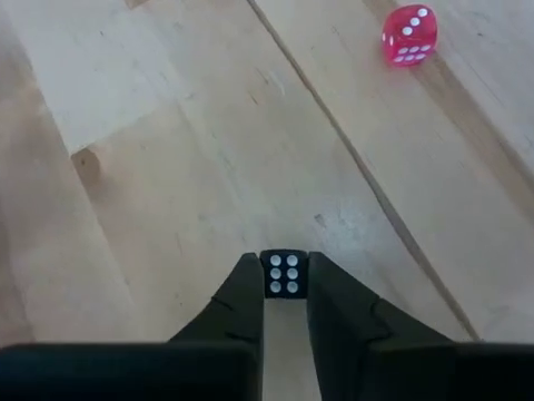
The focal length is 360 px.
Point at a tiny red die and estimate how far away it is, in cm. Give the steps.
Location: (409, 35)
Edges: (382, 35), (436, 35)
Size in the image = 436 − 382 = 54 px
Physical size ≈ 1.7 cm
Depth = focal length × physical size ÷ size in the image = 360 × 1.7 ÷ 54 = 11.3 cm
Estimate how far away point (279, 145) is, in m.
0.122
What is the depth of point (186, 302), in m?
0.113
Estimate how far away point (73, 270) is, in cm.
11.9
